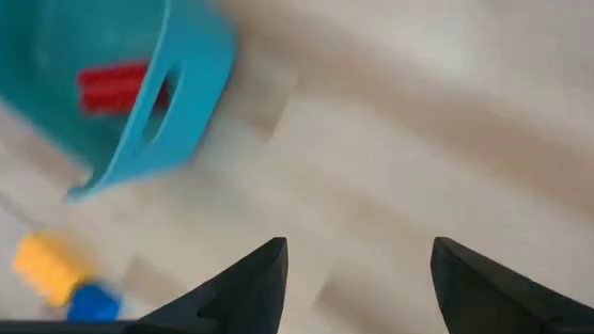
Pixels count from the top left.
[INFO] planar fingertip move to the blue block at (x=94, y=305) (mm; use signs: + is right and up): -213, -140
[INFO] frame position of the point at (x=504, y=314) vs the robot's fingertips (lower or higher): lower
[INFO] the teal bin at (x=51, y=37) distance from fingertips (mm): 330
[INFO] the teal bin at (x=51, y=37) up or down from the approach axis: up
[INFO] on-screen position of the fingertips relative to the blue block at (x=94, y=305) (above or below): above
